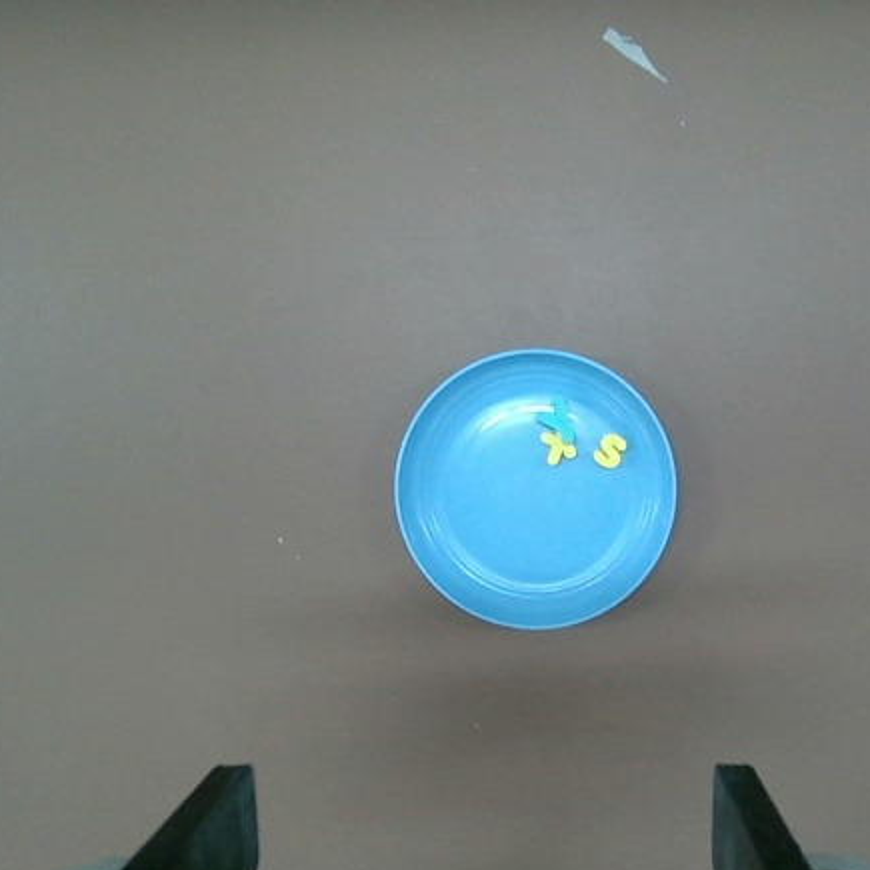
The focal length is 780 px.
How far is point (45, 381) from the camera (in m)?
0.574
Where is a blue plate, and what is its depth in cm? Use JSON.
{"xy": [533, 545], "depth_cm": 56.3}
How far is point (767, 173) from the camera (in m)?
0.540
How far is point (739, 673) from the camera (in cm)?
57.5
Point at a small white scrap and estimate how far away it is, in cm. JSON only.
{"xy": [613, 35], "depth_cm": 53.5}
